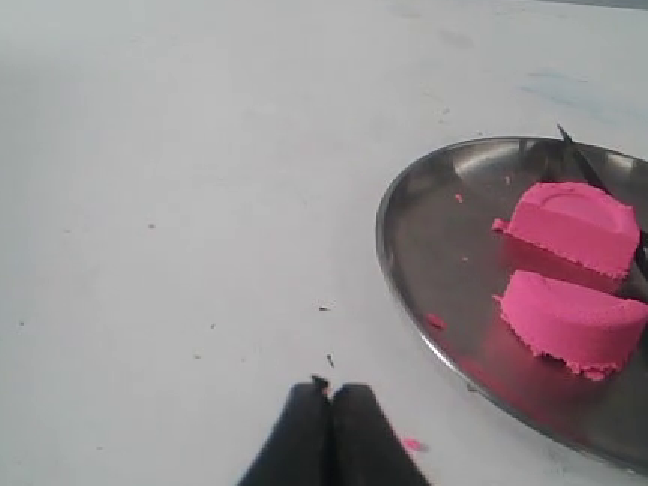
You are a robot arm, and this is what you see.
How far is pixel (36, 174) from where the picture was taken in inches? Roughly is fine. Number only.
16
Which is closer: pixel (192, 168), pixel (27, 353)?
pixel (27, 353)
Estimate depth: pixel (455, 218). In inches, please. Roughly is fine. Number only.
17
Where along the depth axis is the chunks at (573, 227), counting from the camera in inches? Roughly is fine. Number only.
16
